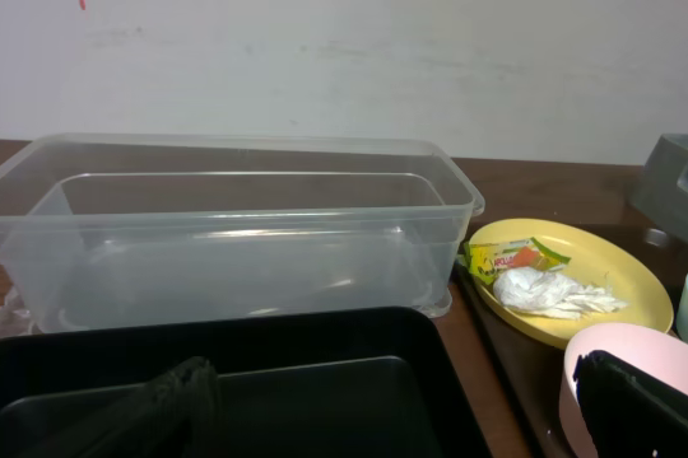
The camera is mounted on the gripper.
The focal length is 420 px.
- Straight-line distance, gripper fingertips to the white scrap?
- 0.272 metres.
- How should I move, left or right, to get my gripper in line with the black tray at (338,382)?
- Confirmed: left.
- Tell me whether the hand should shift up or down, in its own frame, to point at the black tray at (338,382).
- You'd move down.
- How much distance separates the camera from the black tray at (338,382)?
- Looks like 0.278 metres.
